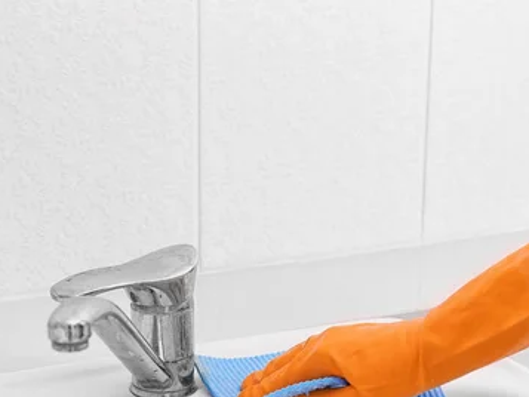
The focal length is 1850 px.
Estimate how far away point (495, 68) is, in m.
1.72
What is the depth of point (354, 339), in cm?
139.3
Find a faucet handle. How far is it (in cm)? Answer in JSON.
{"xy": [140, 279], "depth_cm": 136.2}
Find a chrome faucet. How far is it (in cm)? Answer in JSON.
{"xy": [148, 325], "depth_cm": 140.6}
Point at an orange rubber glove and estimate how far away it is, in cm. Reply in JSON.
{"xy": [426, 339], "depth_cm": 135.8}
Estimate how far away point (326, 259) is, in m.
1.72
